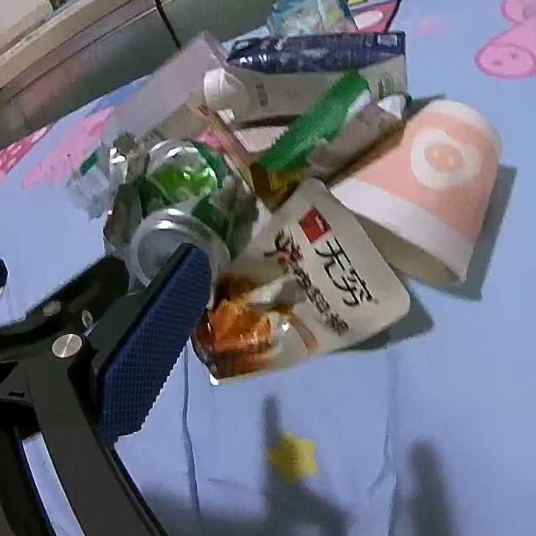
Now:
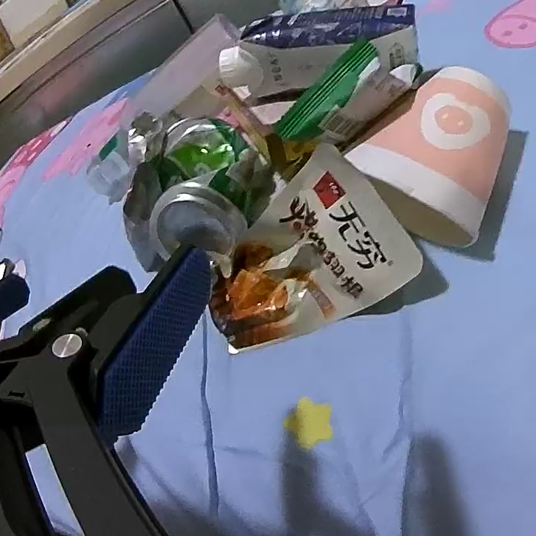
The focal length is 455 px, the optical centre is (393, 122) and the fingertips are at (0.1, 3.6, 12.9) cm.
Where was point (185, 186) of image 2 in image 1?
[166, 212]
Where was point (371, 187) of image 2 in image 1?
[357, 224]
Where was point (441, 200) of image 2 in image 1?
[429, 239]
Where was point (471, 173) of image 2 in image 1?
[460, 212]
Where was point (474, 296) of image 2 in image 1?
[463, 332]
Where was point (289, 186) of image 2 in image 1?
[273, 218]
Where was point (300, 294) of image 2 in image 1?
[283, 328]
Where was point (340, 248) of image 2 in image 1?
[325, 284]
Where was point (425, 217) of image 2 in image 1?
[412, 255]
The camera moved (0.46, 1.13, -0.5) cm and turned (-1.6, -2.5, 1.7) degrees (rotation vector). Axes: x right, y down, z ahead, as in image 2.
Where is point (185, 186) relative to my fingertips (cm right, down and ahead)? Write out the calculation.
In image 1: (166, 212)
Lens distortion: too large to triangulate
Depth ~ 24.4 cm
Right of the camera ~ -12.2 cm
Down from the camera ~ 3.7 cm
From the fingertips = (right, down, depth) - fingertips = (-12.2, 3.7, 24.4) - (0.1, 3.6, 12.9) = (-12.3, 0.1, 11.5) cm
Between the fingers? no
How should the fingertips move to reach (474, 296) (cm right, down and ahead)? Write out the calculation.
In image 1: (463, 332)
Lens distortion: too large to triangulate
Depth ~ 20.0 cm
Right of the camera ~ 3.8 cm
Down from the camera ~ 8.1 cm
From the fingertips = (right, down, depth) - fingertips = (3.8, 8.1, 20.0) - (0.1, 3.6, 12.9) = (3.7, 4.5, 7.1) cm
Between the fingers? no
